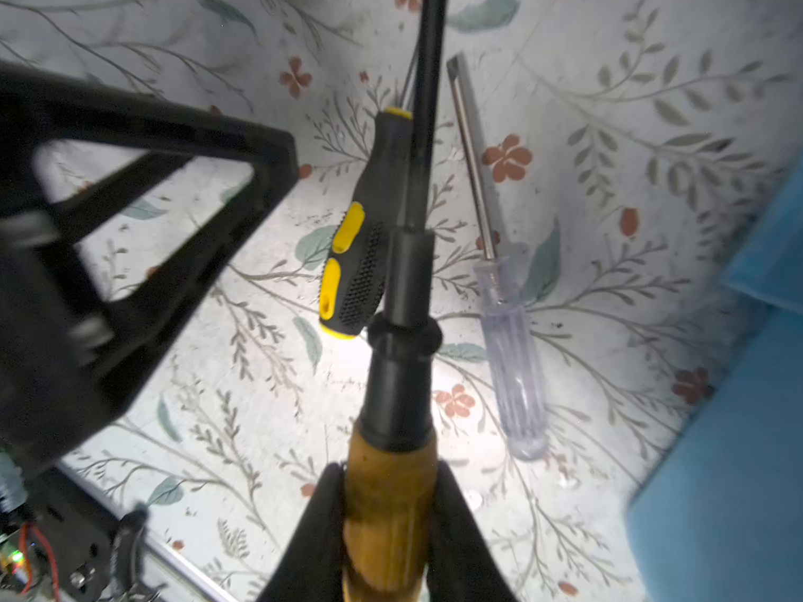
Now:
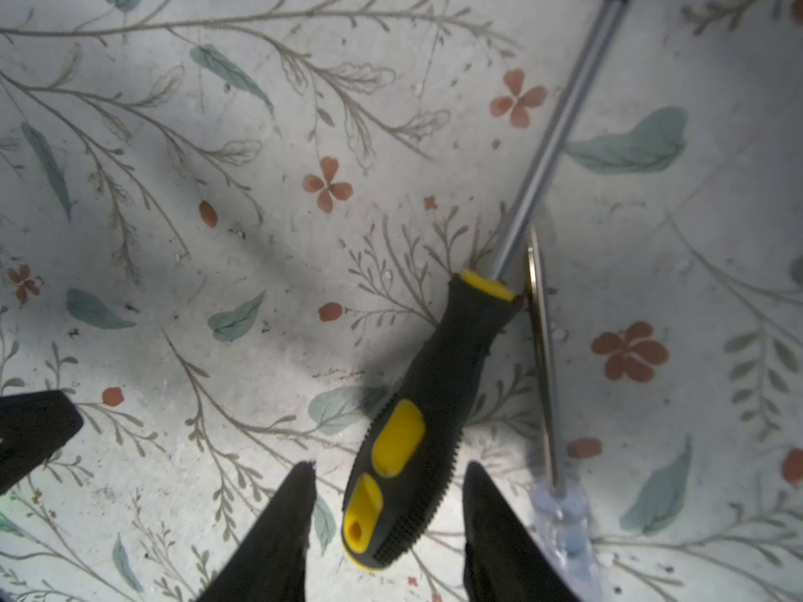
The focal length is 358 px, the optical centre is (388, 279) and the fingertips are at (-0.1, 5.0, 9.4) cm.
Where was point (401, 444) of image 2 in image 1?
[350, 230]
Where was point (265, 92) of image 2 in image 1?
[249, 19]
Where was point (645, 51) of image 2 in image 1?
out of view
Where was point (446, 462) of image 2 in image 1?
[383, 240]
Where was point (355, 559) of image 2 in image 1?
[326, 325]
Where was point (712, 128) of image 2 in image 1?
out of view
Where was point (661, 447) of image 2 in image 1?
[539, 227]
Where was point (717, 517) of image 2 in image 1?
[585, 275]
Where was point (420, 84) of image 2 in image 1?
out of view
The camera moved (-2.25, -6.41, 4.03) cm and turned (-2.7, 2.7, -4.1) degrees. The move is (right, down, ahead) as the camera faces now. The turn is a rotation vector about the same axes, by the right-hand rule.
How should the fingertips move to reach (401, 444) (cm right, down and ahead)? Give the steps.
Same point in image 1: (350, 230)
Lens distortion: small
Corrected for the turn = (350, 230) rotated by (2.7, -2.7, 4.1) degrees = (337, 209)
Disparity in y = 209 - 444 = -235 px
Pixels from centre = 209 - 279 = -70 px
Depth = (focal length * move down - pixels from centre * move ahead) / disparity = (358 * (-6.41) - (-70) * 4.03) / (-235) = (-2294.78 - (-282.1)) / (-235) = -2012.68 / (-235) = 8.6 cm
Right of the camera ~ 0.3 cm
Down from the camera ~ 3.7 cm
From the fingertips = (right, down, depth) - fingertips = (0.3, 3.7, 8.6) - (-0.1, 5.0, 9.4) = (0.4, -1.3, -0.8) cm
Between the fingers? maybe
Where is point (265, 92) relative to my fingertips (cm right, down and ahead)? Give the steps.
Same point in image 1: (249, 19)
Lens distortion: small, but non-square pixels can throw off triangulation
Depth ~ 10.4 cm
Right of the camera ~ -3.6 cm
Down from the camera ~ -5.1 cm
From the fingertips = (right, down, depth) - fingertips = (-3.6, -5.1, 10.4) - (-0.1, 5.0, 9.4) = (-3.5, -10.1, 1.0) cm
Between the fingers? no
